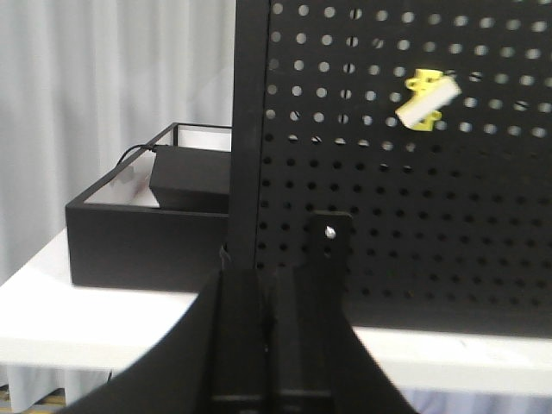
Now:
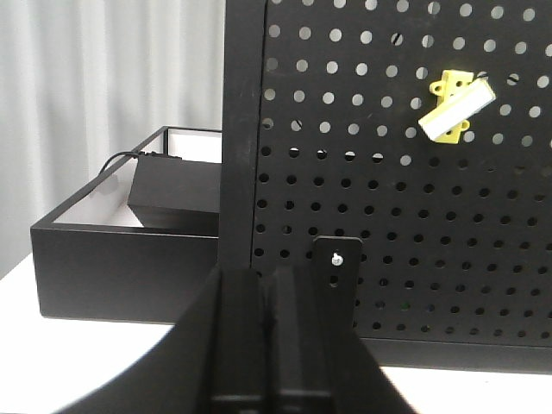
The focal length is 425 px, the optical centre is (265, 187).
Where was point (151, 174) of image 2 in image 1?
[169, 160]
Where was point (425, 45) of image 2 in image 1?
[401, 48]
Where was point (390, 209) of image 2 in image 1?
[375, 188]
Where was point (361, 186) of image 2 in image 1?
[350, 168]
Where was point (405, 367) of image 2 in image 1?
[391, 331]
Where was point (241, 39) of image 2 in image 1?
[248, 43]
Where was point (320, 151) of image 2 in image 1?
[315, 138]
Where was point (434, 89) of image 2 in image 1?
[409, 85]
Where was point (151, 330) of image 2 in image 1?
[172, 301]
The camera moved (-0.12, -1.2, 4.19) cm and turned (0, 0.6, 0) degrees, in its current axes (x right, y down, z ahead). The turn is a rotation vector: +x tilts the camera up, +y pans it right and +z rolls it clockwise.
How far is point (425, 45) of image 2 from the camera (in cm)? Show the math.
In image 1: (401, 48)
Lens distortion: small
With the camera's turn undone = (401, 48) rotated by (0, -0.6, 0) degrees = (396, 48)
Parallax in x = 396 - 425 = -29 px
Pixels from centre = 396 - 265 = 131 px
Depth = (focal length * move right - pixels from centre * move ahead) / parallax = (425 * (-0.12) - 131 * 4.19) / (-29) = (-51 - 548.89) / (-29) = -599.89 / (-29) = 20.7 cm
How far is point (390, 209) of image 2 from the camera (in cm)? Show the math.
In image 1: (375, 188)
Lens distortion: small
With the camera's turn undone = (375, 188) rotated by (0, -0.6, 0) degrees = (370, 188)
Parallax in y = 188 - 209 = -21 px
Pixels from centre = 188 - 187 = 1 px
Depth = (focal length * move down - pixels from centre * move ahead) / parallax = (425 * (-1.2) - 1 * 4.19) / (-21) = (-510 - 4.19) / (-21) = -514.19 / (-21) = 24.5 cm
